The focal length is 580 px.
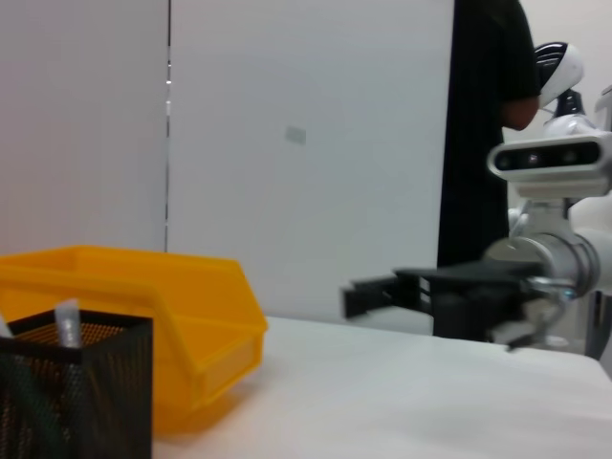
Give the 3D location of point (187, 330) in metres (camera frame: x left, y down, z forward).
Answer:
(0.107, 0.095, 0.562)

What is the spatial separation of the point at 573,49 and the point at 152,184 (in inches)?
59.61

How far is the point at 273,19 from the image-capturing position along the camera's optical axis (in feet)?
2.647

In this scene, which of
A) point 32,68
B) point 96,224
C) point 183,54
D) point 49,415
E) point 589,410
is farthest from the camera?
point 183,54

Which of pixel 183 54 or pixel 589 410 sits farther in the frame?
pixel 183 54

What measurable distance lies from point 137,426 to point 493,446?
0.277m

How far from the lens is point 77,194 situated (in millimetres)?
696

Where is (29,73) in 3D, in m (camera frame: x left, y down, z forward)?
(0.281, -0.166, 0.613)

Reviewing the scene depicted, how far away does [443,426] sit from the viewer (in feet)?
1.621

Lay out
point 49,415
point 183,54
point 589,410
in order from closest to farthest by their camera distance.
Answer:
1. point 49,415
2. point 589,410
3. point 183,54

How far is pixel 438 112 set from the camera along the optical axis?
765 millimetres

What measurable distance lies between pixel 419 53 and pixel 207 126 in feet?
1.023

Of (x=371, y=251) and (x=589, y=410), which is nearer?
(x=589, y=410)

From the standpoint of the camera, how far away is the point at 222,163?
0.850 m

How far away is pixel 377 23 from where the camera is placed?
2.531 feet

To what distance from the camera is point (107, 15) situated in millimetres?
724

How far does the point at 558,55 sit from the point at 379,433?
67.10 inches

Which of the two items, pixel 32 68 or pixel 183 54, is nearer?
pixel 32 68

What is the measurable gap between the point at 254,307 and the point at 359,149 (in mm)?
332

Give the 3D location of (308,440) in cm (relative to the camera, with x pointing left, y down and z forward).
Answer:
(-0.7, 16.2, 45.6)

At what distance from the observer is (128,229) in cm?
79.7

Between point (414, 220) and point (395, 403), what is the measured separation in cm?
31.0

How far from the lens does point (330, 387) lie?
57.0cm
